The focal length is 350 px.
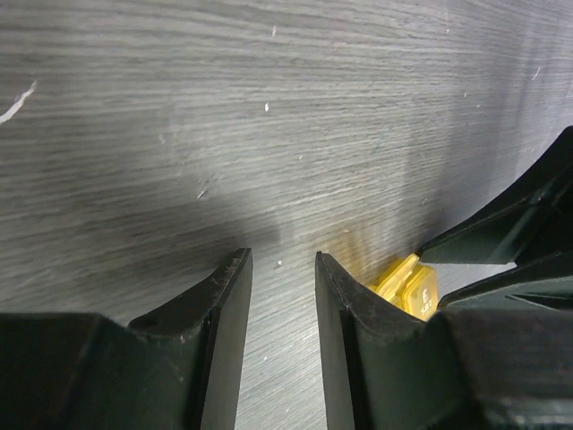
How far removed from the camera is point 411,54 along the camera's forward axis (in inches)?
7.06

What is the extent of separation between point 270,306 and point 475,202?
0.196m

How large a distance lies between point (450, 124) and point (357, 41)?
10.0 cm

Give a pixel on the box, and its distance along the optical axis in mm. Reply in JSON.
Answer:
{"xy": [412, 285], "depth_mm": 207}

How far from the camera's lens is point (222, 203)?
0.451ft

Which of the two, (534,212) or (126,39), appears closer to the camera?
(126,39)

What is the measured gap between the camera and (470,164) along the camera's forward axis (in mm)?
252

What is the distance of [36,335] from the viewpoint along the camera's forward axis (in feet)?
0.108

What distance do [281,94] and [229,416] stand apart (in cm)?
11.4

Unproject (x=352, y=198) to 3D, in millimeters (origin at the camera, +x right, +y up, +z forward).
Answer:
(34, 9, 184)

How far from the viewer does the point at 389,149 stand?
19.0 centimetres

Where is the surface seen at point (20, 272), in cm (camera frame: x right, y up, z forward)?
(-7.9, -1.7, 10.3)

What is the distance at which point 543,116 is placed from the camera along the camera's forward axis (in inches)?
12.18

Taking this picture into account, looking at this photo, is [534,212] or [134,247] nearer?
[134,247]

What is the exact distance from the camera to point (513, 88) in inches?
10.19

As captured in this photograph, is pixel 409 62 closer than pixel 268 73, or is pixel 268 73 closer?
pixel 268 73

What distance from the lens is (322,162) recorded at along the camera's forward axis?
164 mm

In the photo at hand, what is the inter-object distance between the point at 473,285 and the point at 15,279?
215 mm
